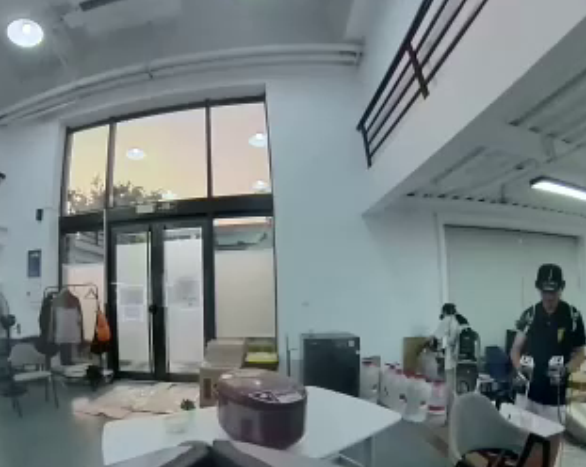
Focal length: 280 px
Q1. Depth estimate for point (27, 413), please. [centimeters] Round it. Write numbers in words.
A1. one hundred eighty-one centimetres

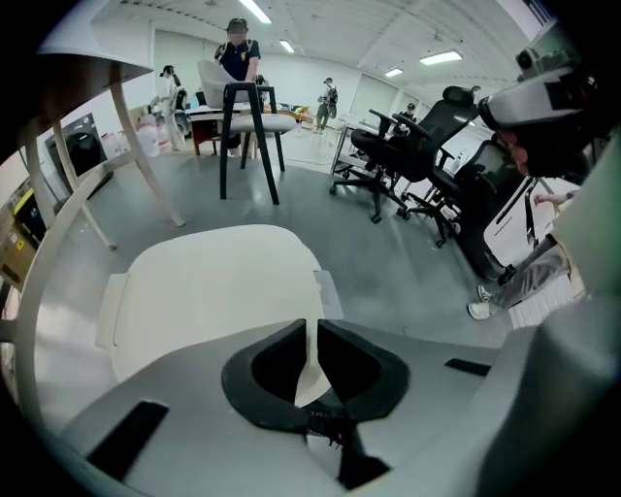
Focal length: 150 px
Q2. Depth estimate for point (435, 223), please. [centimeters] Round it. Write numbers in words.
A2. one hundred twenty-four centimetres

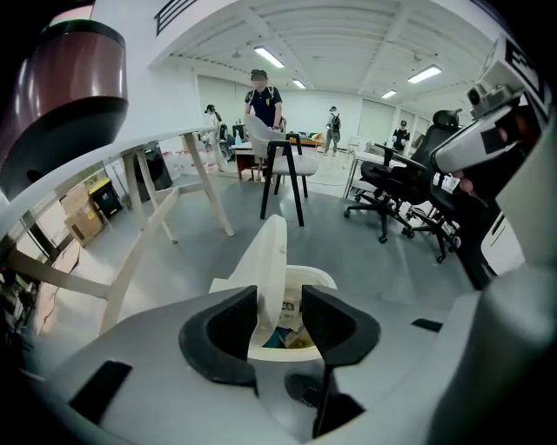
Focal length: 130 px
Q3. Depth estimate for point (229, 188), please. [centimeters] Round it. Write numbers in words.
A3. one hundred sixty-two centimetres

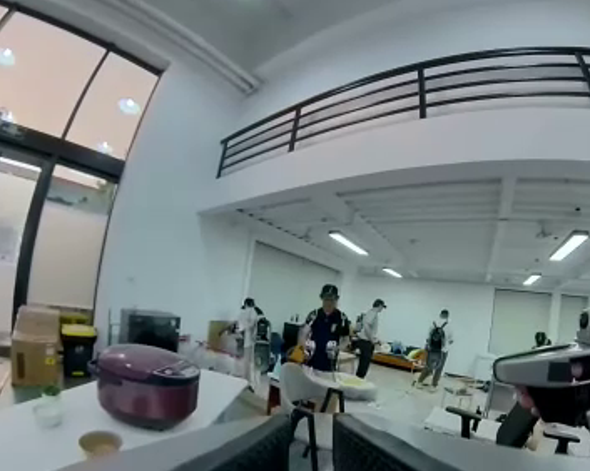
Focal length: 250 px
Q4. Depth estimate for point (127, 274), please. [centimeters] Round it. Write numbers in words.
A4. three hundred seven centimetres

